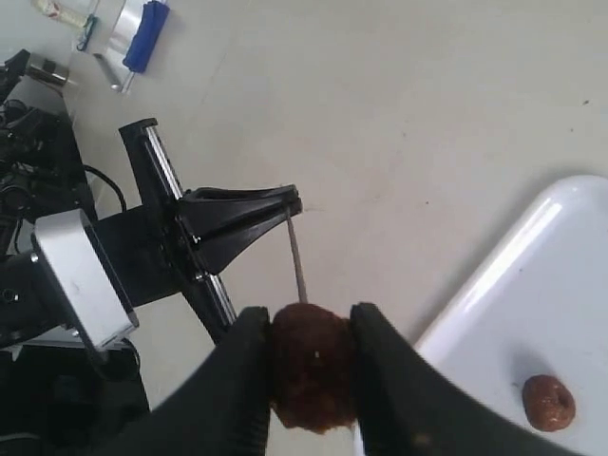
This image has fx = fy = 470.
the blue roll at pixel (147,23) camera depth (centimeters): 104
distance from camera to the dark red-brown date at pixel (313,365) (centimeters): 10
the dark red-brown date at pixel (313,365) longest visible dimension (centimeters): 3
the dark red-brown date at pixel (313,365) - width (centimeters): 2
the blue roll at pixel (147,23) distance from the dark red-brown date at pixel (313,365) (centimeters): 110
